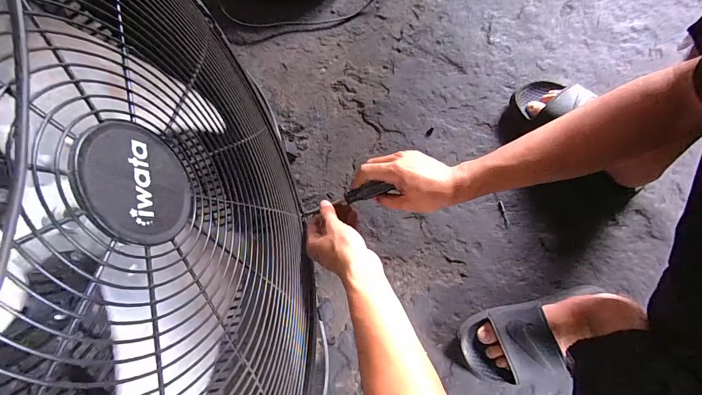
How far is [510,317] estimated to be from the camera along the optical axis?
19.78 inches

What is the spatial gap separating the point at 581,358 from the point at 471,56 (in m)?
0.546

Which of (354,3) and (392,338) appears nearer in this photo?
(392,338)

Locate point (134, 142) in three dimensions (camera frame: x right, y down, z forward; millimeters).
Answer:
(-143, -36, 216)

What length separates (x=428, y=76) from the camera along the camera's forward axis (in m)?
0.644

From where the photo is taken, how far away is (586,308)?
46.4cm

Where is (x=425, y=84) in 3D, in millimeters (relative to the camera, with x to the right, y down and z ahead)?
(145, -221, 640)

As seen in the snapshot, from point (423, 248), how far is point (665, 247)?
0.408 metres

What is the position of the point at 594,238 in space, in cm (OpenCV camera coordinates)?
(42.6, 7.3, 57.2)

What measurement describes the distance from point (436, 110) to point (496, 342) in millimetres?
418

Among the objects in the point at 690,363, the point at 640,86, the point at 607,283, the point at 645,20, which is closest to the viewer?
the point at 690,363

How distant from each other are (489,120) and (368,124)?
230 millimetres

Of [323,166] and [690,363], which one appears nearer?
[690,363]

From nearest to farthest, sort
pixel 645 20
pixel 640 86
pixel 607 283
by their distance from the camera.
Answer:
pixel 640 86 < pixel 607 283 < pixel 645 20

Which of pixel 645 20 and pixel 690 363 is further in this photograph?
pixel 645 20

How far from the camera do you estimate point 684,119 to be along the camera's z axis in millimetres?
316

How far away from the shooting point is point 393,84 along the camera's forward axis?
2.104ft

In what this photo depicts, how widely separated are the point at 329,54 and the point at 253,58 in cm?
15.2

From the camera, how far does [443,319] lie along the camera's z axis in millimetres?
553

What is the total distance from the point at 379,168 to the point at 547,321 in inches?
13.53

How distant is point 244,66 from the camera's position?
0.646 metres

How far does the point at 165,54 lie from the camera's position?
1.210 ft

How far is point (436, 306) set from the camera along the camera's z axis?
557 millimetres
